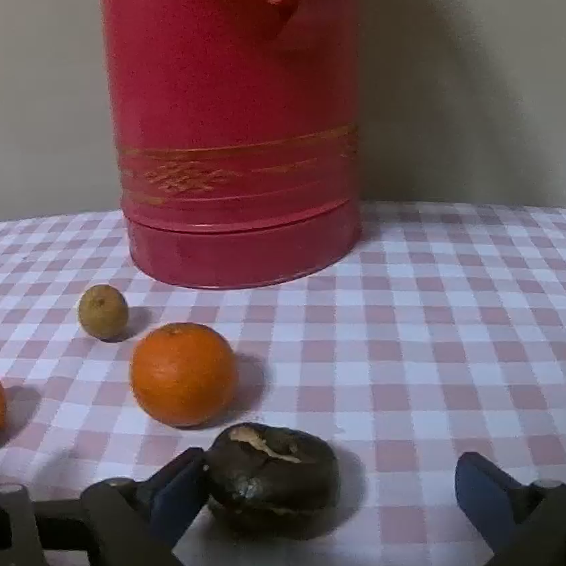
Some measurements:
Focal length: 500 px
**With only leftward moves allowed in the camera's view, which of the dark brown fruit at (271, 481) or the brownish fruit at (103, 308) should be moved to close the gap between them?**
the dark brown fruit

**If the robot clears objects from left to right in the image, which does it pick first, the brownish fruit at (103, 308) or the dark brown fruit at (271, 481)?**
the brownish fruit

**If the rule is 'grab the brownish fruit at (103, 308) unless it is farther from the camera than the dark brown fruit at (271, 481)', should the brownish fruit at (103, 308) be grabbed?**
no

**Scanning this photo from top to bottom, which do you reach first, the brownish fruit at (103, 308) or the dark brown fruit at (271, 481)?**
the brownish fruit

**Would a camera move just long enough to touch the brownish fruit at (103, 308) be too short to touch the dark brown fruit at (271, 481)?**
no

